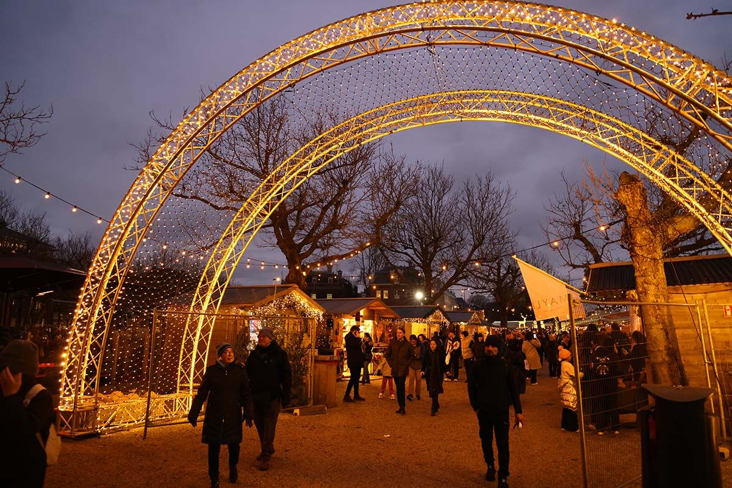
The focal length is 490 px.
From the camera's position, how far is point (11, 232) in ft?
98.7

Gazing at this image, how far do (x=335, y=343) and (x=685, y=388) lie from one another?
16.5 m

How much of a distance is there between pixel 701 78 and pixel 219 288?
10.6 meters

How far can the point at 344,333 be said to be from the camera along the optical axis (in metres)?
21.8

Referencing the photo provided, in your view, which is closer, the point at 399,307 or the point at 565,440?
the point at 565,440

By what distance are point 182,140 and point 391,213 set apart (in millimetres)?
14945

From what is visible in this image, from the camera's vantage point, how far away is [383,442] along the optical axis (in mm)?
8172

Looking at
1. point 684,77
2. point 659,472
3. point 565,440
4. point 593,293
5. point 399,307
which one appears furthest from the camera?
point 399,307

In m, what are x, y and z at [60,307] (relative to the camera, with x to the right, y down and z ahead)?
(-14.94, 3.12, 23.91)

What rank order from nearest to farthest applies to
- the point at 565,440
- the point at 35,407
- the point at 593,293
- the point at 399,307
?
the point at 35,407 → the point at 565,440 → the point at 593,293 → the point at 399,307

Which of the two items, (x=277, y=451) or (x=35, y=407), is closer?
(x=35, y=407)

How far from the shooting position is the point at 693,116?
6750 millimetres

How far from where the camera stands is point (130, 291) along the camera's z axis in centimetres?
2103

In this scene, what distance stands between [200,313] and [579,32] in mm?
7640

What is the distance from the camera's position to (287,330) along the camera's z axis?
11977 mm

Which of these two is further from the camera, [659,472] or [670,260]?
[670,260]

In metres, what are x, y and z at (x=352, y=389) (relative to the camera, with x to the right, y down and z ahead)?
(-0.44, 4.70, 15.80)

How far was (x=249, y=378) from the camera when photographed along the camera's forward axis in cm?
658

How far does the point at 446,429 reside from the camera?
9.27m

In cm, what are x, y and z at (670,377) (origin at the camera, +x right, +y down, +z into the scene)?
(515, 225, 826)

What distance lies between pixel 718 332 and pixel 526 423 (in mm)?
5217

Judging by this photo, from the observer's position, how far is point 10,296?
12602mm

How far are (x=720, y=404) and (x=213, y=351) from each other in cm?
1356
